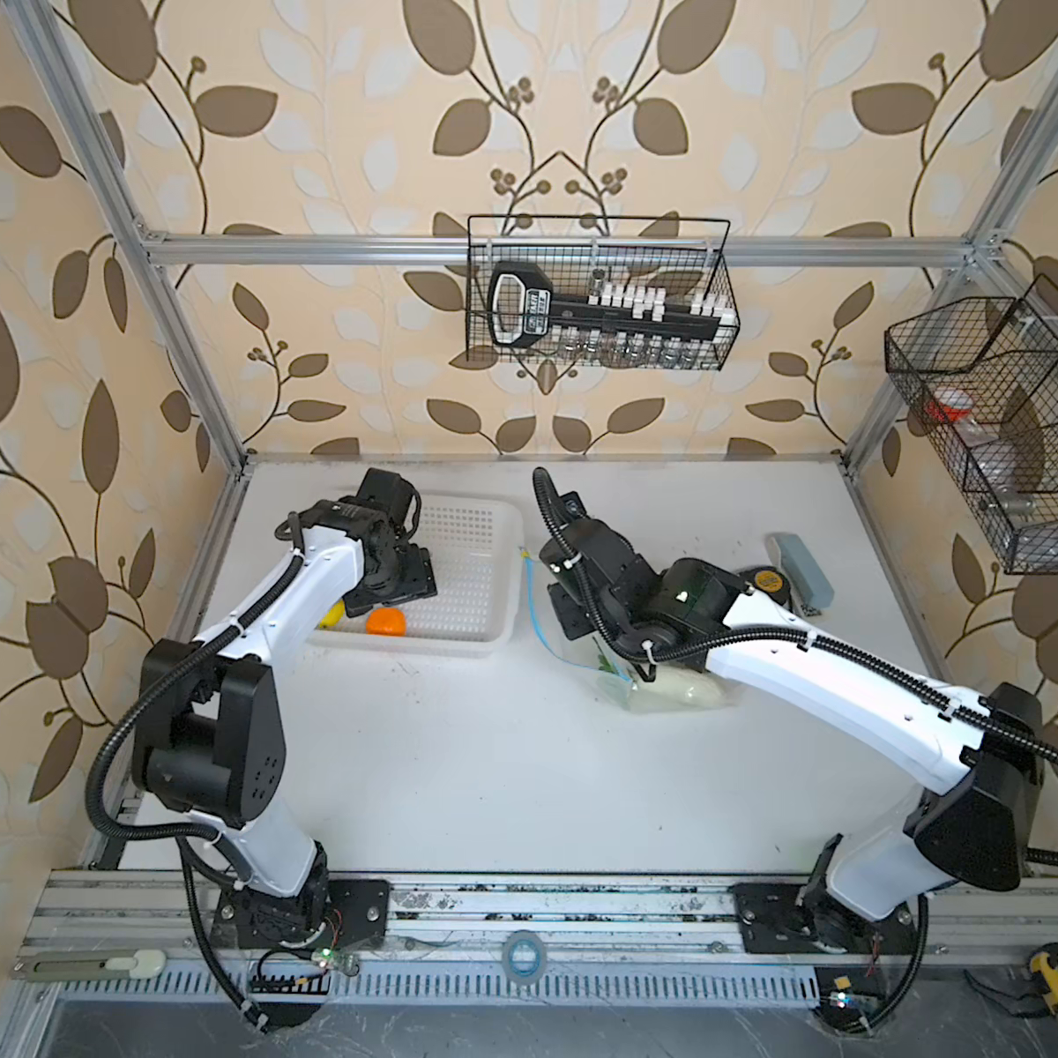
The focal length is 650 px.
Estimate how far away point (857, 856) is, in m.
0.60
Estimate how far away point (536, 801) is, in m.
0.84
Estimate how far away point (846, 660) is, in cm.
46.8
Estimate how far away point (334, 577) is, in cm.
58.9
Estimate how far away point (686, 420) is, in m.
1.20
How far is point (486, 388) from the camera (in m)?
1.14
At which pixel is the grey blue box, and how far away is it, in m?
(809, 578), 0.989 m
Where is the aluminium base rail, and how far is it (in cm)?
(629, 939), 74.5 cm
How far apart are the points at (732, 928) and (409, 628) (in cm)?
57.3
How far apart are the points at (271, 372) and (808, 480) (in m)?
0.99
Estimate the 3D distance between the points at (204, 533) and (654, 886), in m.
0.93
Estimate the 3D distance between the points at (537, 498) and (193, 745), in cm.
32.7
